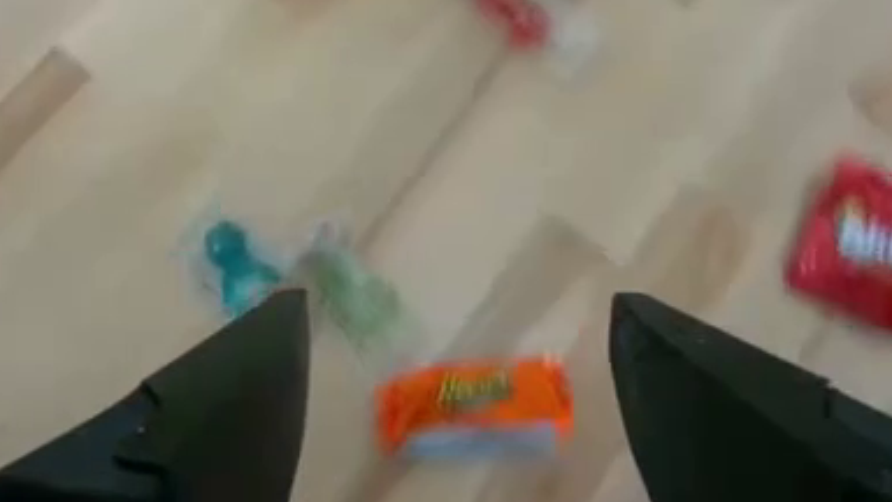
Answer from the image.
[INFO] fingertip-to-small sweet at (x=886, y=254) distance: 309 mm
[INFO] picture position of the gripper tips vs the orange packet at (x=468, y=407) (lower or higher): higher
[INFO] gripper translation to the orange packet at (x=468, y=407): right 19 mm / down 129 mm / forward 158 mm
